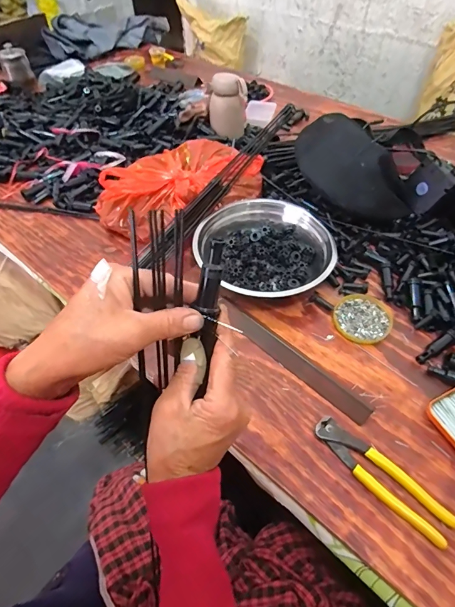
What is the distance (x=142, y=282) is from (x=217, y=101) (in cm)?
71.0

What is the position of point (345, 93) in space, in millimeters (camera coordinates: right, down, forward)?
(584, -1045, 1844)

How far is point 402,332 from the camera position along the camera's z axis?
55.3 centimetres

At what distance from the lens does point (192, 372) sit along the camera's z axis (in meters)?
0.310

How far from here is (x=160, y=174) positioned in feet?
2.126

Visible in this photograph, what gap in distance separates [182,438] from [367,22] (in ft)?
6.463

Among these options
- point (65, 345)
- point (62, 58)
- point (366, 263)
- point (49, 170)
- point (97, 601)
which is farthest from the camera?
point (62, 58)

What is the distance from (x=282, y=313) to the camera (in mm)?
581

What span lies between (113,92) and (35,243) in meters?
0.579

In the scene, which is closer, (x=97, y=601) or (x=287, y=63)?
(x=97, y=601)

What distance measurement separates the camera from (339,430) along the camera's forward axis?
45.4 cm

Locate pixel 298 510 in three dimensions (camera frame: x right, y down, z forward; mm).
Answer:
(84, 245, 440)

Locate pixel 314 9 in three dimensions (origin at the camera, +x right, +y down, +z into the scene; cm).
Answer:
(41.2, -138.8, 175.0)

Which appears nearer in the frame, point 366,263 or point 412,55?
point 366,263

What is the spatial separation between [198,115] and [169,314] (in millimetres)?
736

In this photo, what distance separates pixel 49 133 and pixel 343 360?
2.806ft

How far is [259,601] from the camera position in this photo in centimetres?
47.0

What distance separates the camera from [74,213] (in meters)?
0.738

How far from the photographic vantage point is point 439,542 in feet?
1.238

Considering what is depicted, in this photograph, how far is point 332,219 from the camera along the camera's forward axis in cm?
67.9

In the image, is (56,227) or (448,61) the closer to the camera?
(56,227)

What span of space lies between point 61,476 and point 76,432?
13.4 centimetres

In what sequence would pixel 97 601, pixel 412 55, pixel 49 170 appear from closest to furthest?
pixel 97 601 → pixel 49 170 → pixel 412 55
